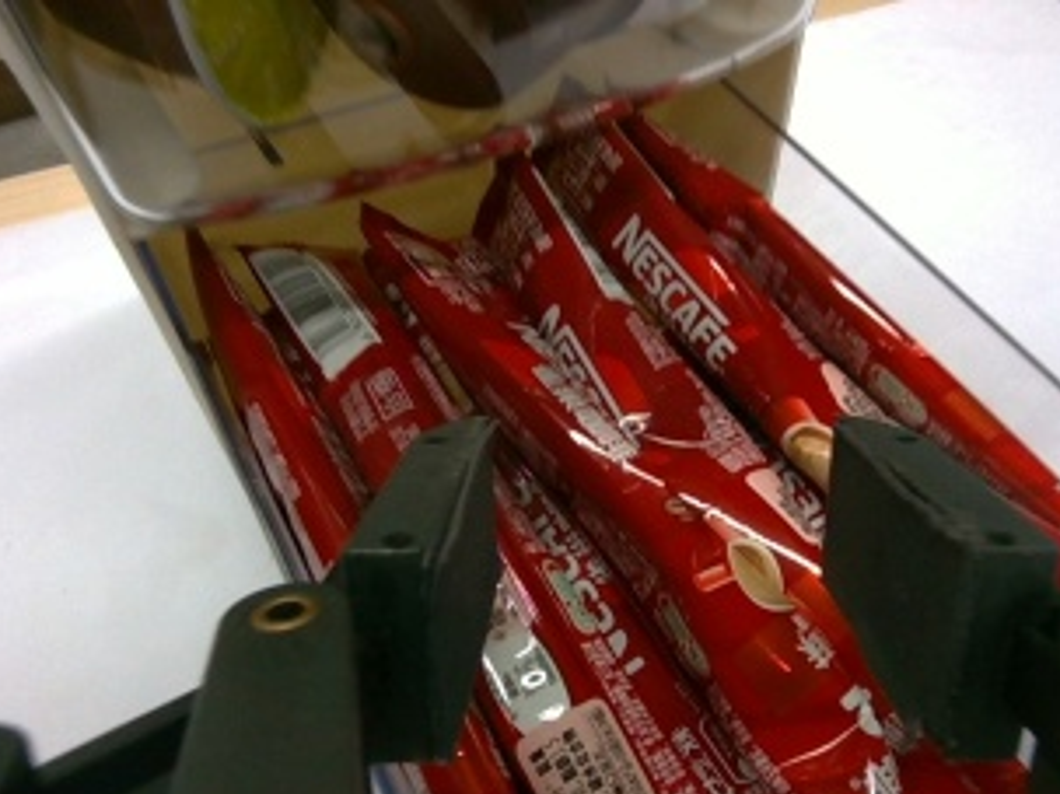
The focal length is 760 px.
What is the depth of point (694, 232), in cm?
15.1
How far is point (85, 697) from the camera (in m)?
0.164
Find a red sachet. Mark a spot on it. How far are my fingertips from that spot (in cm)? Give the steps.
Where the fingertips would meet: at (666, 470), depth ~ 11.4 cm
Red sachet: at (834, 313), depth ~ 14.4 cm
Forward = object depth - fingertip depth = 14.4 - 11.4 = 3.0 cm
Right of the fingertips ~ 3.5 cm
Down from the fingertips ~ -2.8 cm
Total distance = sqrt(forward**2 + right**2 + down**2) = sqrt(3.0**2 + 3.5**2 + (-2.8)**2) = 5.4 cm
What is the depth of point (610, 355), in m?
0.137
